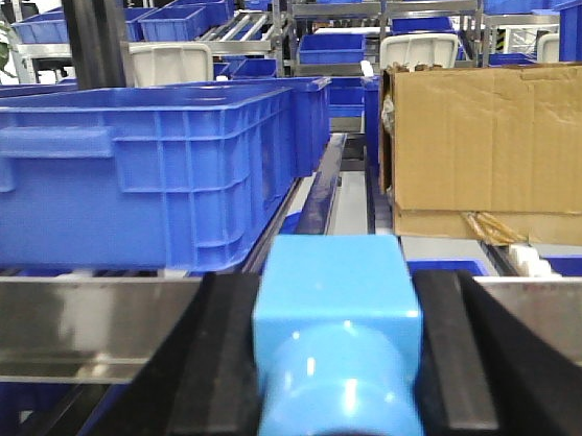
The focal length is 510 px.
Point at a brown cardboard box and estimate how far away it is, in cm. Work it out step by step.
Position in the image: (521, 154)
Edges: (524, 68), (524, 239)
Size in the image = 239 - 68 = 171 px
True size: about 18.0 cm
Distance = focal length * true size / size in the image = 510 * 18.0 / 171 = 53.7 cm
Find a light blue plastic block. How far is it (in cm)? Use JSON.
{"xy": [335, 290], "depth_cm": 9.7}
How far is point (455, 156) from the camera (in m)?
0.546
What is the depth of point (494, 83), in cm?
51.6
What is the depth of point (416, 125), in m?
0.545
